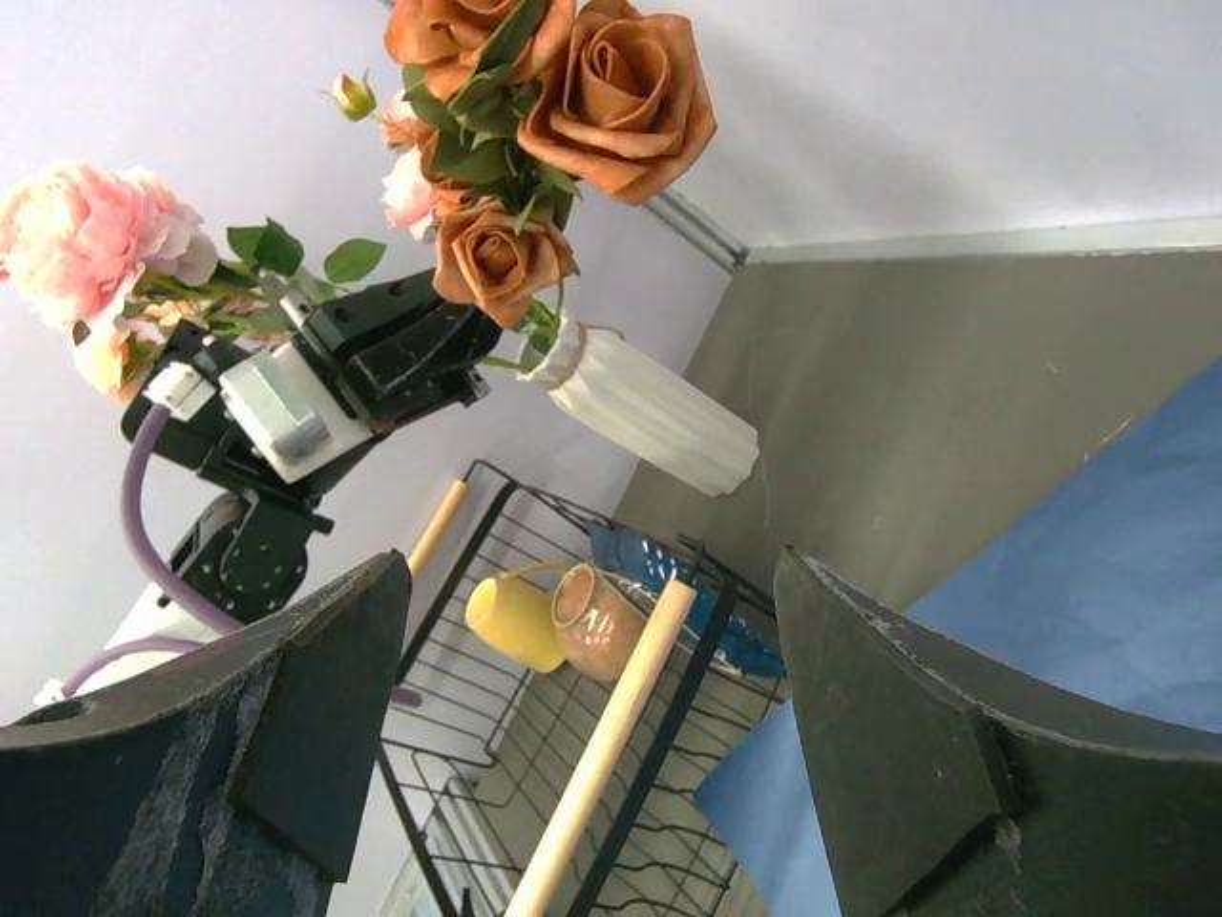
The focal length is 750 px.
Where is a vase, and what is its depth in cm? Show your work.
Location: (648, 407)
Edges: (619, 444), (671, 371)
Size in pixels = √((671 - 619)² + (444 - 371)²) = 90 px
True size ≈ 8.0 cm
Depth = focal length × true size / size in pixels = 750 × 8.0 / 90 = 66.7 cm
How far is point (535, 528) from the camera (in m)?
0.862
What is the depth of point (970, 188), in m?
0.595
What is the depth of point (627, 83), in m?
0.175
